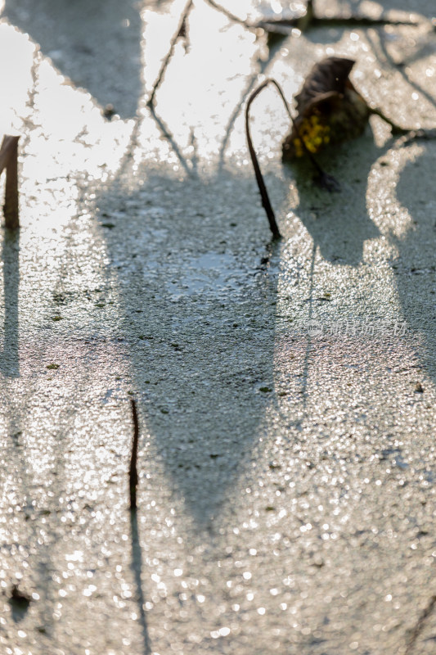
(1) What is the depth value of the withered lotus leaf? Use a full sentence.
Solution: The depth at the withered lotus leaf is 179 centimetres.
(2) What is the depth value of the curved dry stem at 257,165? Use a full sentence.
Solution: The depth at the curved dry stem at 257,165 is 153 centimetres.
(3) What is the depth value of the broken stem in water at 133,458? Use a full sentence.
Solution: The depth at the broken stem in water at 133,458 is 117 centimetres.
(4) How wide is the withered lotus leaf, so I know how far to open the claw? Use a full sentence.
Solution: Measured across, the withered lotus leaf comes to 12 centimetres.
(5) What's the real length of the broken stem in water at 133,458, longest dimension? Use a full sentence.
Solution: Taking its longest dimension, the broken stem in water at 133,458 measures about 12 centimetres.
